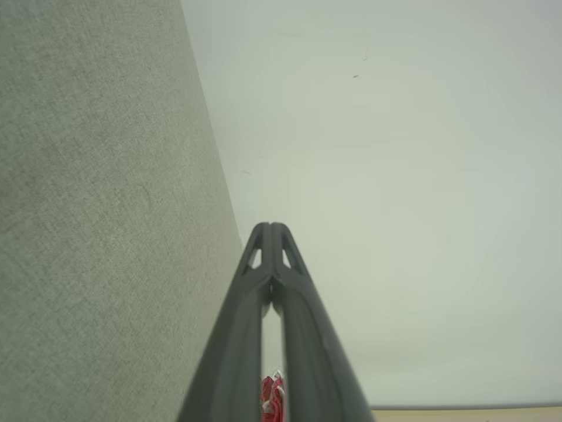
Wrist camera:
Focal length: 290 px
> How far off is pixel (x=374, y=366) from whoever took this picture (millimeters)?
Pixel (x=374, y=366) sits about 1057 mm away.
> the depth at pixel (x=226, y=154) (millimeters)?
It's about 629 mm away.
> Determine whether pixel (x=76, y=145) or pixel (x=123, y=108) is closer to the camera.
Pixel (x=76, y=145) is nearer the lens.
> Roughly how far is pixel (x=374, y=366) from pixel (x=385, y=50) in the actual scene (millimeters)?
About 1038 mm, straight-line.
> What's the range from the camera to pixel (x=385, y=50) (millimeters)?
About 532 mm.
